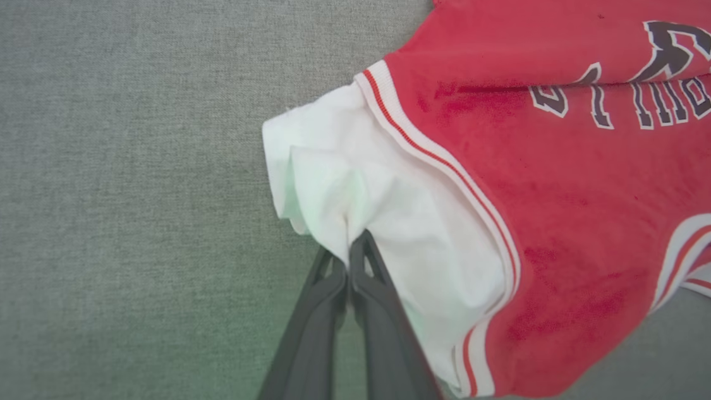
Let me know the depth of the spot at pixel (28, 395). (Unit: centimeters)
~10.7 cm

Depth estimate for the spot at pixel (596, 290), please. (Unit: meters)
~0.137 m

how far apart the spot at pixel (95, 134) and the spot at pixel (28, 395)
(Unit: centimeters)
~10.3 cm

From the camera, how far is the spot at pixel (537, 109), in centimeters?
~16.2 cm

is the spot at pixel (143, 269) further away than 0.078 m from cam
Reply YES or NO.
YES

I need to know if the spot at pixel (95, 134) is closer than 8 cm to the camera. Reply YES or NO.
NO

